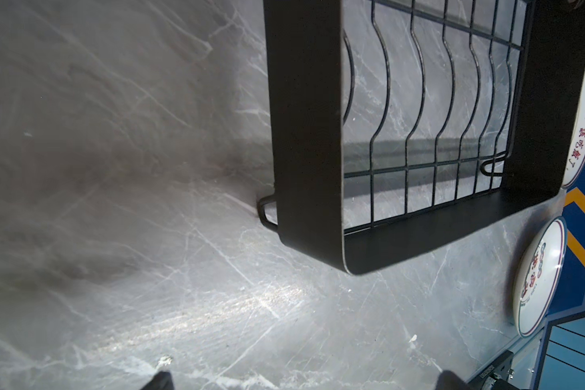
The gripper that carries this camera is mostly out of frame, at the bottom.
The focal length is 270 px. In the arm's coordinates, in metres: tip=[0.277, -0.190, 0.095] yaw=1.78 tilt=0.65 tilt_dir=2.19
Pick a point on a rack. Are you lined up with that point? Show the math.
Rack: pixel (424, 99)
Where the gripper would land, going straight down: (229, 298)
Gap right in the picture ≈ 0.167 m
Gap up in the picture ≈ 0.123 m
Picture right, in the arm's axes = (cos(yaw), sin(yaw)) = (cos(1.78), sin(1.78)) = (-0.208, 0.978)
Picture up, in the arm's axes = (-sin(yaw), cos(yaw)) = (-0.978, -0.208)
Move = gap right * picture right + gap up * picture up = 0.167 * (-0.208, 0.978) + 0.123 * (-0.978, -0.208) = (-0.155, 0.138) m
Target = tip + move = (0.277, -0.190) + (-0.155, 0.138) = (0.122, -0.052) m
Distance to move = sqrt((-0.155)^2 + 0.138^2) = 0.208 m
Lined up (within 0.02 m)? 0.208 >= 0.02, so no
